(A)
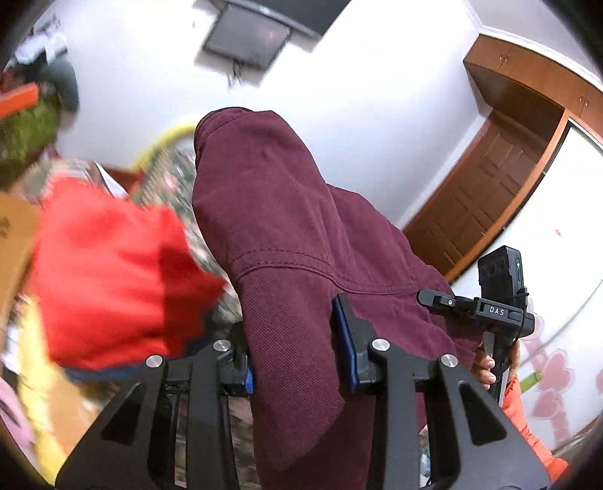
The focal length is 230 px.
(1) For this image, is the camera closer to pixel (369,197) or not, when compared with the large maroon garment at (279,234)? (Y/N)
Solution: N
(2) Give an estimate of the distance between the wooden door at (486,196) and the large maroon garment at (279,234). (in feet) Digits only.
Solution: 7.5
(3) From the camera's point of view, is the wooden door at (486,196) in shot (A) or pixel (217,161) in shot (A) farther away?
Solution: wooden door at (486,196) in shot (A)
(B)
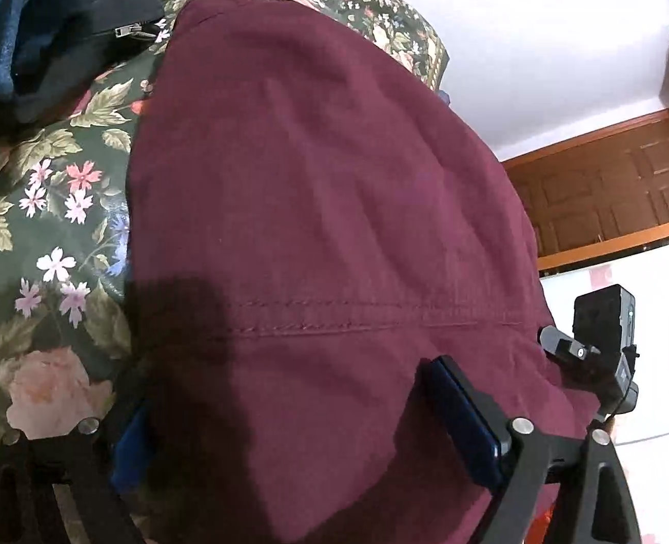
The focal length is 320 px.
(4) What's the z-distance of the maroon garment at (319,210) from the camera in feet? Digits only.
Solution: 0.4
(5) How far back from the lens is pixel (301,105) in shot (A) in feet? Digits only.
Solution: 4.1
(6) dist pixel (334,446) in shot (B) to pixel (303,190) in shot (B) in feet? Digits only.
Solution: 0.3
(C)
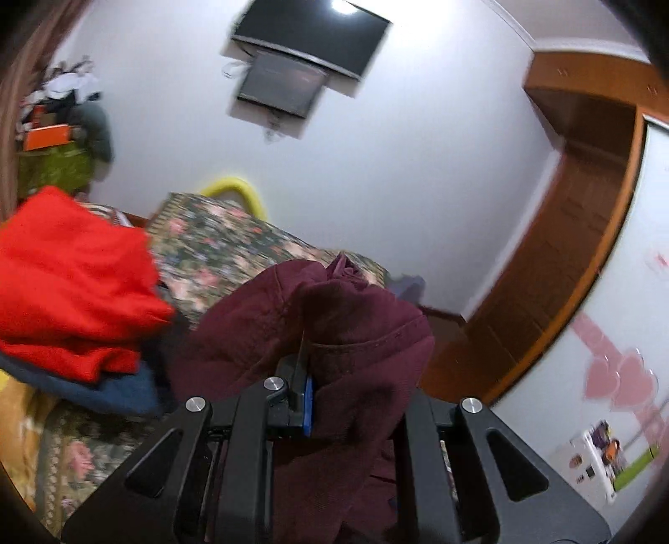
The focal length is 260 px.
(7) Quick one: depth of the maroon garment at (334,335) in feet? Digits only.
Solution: 0.3
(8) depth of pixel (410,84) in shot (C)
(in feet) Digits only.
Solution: 3.7
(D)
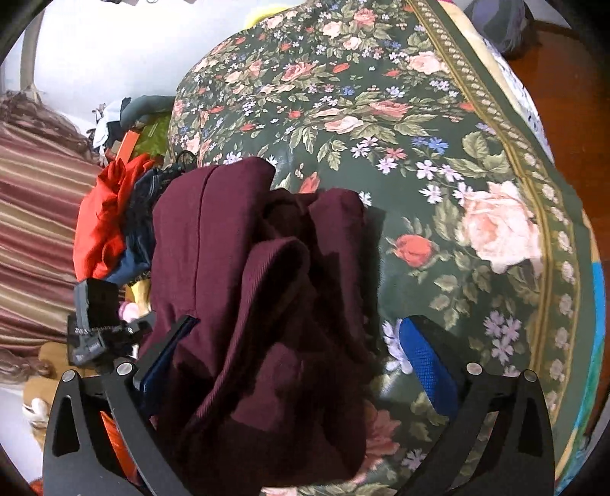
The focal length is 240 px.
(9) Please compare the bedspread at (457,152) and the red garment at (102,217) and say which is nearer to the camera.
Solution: bedspread
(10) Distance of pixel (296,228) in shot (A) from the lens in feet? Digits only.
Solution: 0.4
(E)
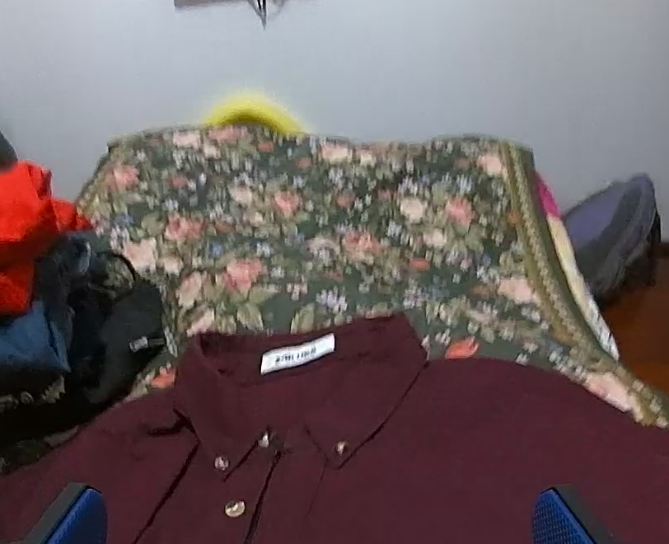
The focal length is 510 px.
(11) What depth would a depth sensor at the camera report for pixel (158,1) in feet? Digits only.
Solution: 4.3
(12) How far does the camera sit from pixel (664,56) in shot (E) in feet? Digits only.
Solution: 4.4
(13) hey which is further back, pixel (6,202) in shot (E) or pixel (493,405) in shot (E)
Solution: pixel (6,202) in shot (E)
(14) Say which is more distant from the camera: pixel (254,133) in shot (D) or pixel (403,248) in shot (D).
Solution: pixel (254,133) in shot (D)
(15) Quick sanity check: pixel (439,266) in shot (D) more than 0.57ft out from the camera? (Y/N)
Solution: N
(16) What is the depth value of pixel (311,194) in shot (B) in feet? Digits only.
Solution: 0.4
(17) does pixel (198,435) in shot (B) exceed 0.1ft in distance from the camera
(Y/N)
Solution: Y
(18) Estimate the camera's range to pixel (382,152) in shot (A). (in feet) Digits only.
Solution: 5.5
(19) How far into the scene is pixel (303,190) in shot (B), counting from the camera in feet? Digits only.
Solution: 0.4
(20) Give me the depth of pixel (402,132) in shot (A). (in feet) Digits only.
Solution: 5.2
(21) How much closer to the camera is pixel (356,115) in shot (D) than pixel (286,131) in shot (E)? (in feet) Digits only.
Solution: 4.5
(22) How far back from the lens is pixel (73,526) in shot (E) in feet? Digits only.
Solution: 0.3
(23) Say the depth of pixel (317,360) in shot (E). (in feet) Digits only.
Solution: 1.3
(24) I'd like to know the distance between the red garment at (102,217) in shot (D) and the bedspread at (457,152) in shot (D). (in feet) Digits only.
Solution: 1.5
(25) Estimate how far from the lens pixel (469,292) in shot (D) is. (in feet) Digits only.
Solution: 0.3
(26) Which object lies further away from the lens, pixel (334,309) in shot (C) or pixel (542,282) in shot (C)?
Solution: pixel (542,282) in shot (C)
